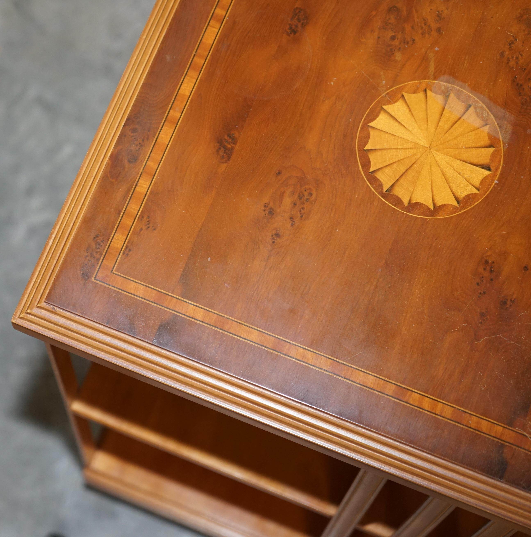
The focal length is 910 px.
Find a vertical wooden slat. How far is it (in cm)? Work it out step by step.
Location: (69, 397)
Endpoints: (52, 345), (89, 461)
Apparent span = sqrt((89 - 52)**2 + (461 - 345)**2) = 122 px
Physical span ~ 10.5 cm
Depth = focal length * physical span / apparent span = 910 * 10.5 / 122 = 78.3 cm
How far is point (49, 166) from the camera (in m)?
1.042
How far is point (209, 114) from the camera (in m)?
0.742
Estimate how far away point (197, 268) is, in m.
0.705
